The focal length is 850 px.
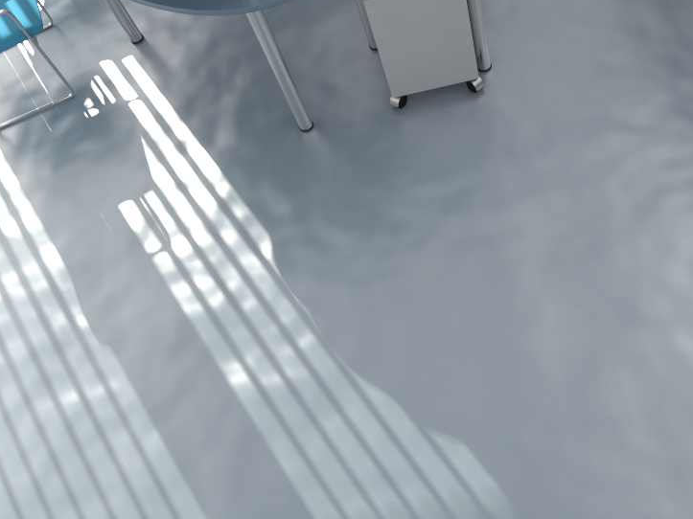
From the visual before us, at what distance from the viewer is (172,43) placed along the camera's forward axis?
390 cm

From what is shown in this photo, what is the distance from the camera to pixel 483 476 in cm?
265

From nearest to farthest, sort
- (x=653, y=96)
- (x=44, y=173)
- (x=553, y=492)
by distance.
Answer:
(x=553, y=492) → (x=653, y=96) → (x=44, y=173)

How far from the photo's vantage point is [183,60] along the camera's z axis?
382 cm

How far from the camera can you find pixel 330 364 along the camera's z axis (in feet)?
9.69

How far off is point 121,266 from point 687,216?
212cm

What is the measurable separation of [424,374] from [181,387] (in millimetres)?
864

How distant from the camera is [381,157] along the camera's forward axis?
332cm

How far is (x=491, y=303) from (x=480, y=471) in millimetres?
575

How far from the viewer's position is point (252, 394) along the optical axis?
297 centimetres

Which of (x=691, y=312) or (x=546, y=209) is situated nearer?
(x=691, y=312)

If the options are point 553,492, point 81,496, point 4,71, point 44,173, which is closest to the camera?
point 553,492

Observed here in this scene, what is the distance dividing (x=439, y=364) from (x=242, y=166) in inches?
47.1

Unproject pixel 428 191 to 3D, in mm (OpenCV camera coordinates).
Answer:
(311, -259, 3189)

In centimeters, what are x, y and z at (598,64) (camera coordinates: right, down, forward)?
(99, -77, 328)

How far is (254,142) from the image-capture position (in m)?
3.50

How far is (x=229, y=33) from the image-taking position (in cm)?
384

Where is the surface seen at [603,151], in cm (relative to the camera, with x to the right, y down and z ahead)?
(95, -40, 309)

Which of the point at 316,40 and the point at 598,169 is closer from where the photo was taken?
the point at 598,169

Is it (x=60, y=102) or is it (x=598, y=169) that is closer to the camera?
(x=598, y=169)

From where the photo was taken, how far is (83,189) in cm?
360

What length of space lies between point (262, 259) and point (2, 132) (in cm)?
150

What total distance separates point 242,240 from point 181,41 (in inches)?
45.6
